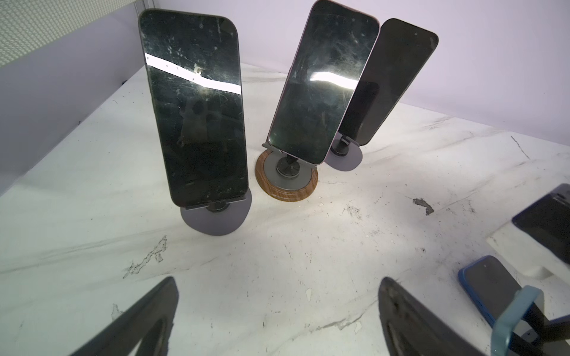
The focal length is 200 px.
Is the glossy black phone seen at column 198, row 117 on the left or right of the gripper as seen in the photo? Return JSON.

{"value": "left"}

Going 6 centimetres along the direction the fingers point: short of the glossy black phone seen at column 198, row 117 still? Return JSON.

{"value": true}

